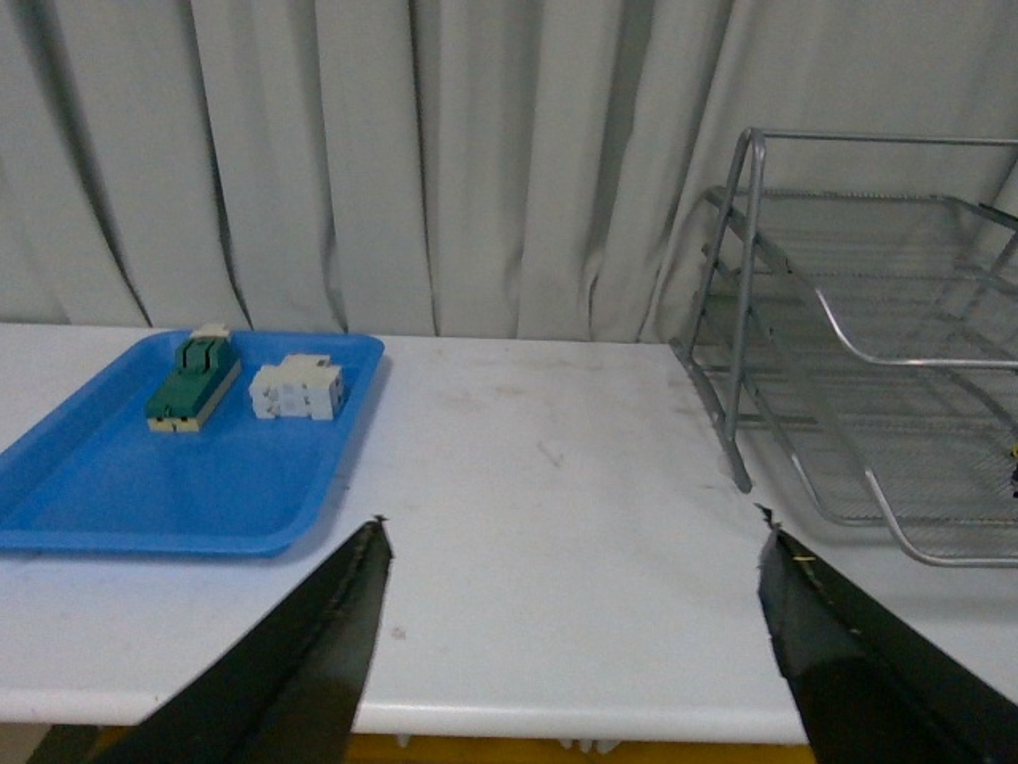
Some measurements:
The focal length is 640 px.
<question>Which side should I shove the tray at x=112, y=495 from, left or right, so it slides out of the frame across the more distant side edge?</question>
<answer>left</answer>
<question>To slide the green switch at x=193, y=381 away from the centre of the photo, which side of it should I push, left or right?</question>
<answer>right</answer>
